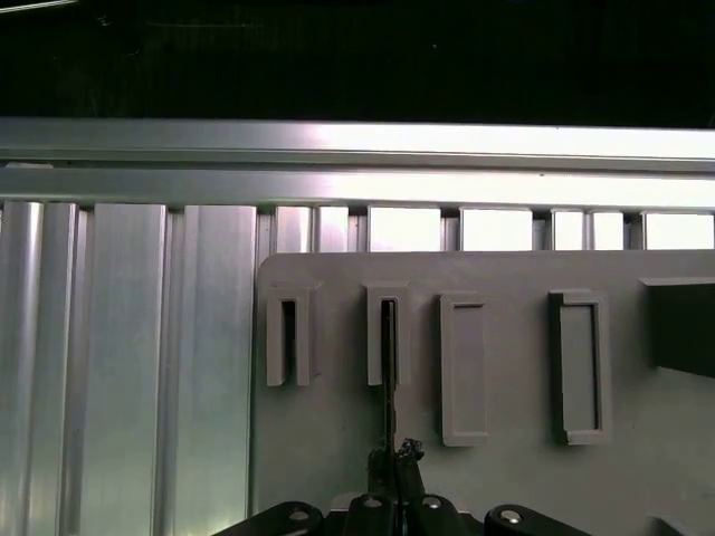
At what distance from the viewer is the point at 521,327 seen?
0.595 feet

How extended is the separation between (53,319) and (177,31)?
1.02 metres

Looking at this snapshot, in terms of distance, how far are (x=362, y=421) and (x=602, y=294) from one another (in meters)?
0.11

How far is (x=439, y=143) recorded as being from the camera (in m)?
0.19

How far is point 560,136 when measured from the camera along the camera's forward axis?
0.627 feet

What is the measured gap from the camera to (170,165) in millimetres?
190

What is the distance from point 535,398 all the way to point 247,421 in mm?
120

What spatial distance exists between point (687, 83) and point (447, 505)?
124.8 cm

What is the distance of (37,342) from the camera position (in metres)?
0.19

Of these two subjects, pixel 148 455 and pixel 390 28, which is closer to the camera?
pixel 148 455

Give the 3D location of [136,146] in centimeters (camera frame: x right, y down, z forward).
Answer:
(-9.4, -5.4, 18.8)

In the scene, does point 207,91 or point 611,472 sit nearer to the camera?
point 611,472

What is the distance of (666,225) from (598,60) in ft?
3.33

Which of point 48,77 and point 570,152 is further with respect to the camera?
point 48,77

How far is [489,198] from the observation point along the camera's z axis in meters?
0.19

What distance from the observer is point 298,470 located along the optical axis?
18.1 cm

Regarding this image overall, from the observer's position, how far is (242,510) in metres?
0.18

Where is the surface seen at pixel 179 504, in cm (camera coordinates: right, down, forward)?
(-7.4, 9.7, 18.4)

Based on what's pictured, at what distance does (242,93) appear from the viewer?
984 mm

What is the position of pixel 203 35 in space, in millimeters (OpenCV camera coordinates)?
(-343, -539, 990)

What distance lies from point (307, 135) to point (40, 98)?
43.61 inches
